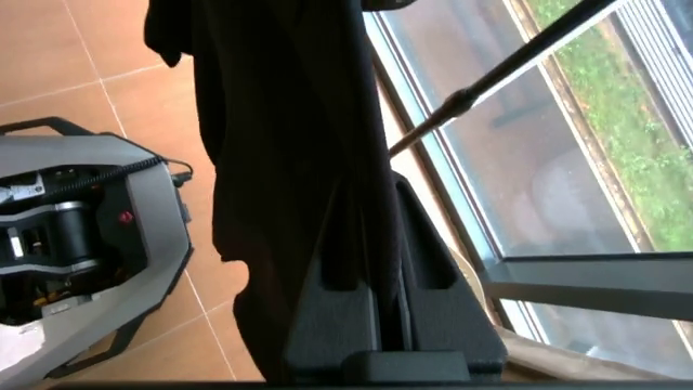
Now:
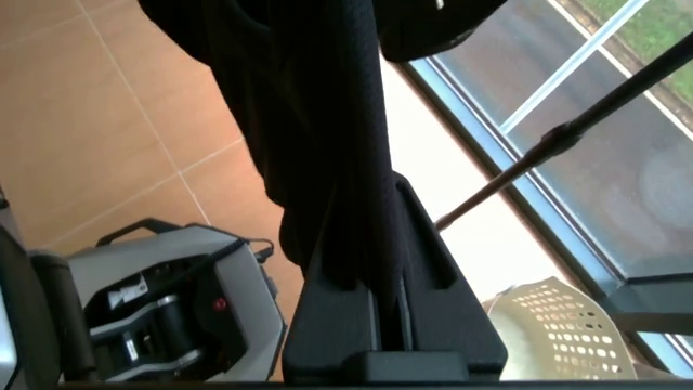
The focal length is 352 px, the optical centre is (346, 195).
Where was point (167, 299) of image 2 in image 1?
[67, 205]
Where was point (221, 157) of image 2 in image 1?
[152, 74]
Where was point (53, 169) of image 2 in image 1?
out of view
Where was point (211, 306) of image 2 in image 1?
[116, 217]
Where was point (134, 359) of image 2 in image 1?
[19, 256]
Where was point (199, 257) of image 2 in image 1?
[110, 167]
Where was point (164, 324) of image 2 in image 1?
[59, 229]
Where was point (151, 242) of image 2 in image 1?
[54, 142]
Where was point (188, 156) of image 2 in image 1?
[115, 64]
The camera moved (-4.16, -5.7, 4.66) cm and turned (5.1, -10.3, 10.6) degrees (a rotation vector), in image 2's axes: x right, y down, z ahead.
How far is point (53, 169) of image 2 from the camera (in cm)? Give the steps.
In image 1: out of view, so can't triangulate
Depth by eye ~ 116.4 cm
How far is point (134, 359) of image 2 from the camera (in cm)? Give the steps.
In image 1: (19, 256)
Lens distortion: too large to triangulate
Depth by eye ~ 78.4 cm
